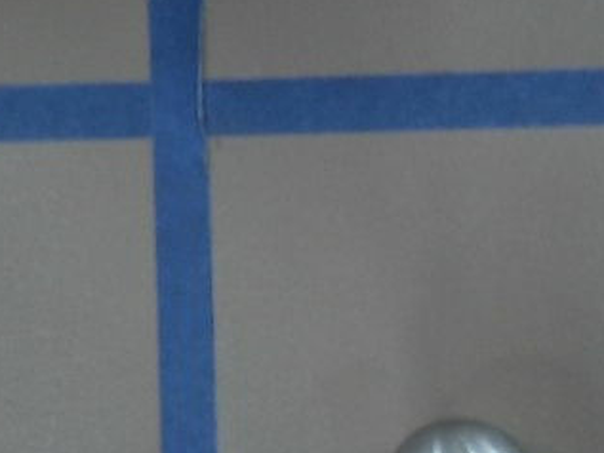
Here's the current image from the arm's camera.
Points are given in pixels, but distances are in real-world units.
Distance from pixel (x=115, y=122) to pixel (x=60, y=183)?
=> 1.4 cm
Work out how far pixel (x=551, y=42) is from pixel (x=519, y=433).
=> 6.9 cm
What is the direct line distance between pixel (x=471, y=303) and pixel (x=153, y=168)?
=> 6.1 cm
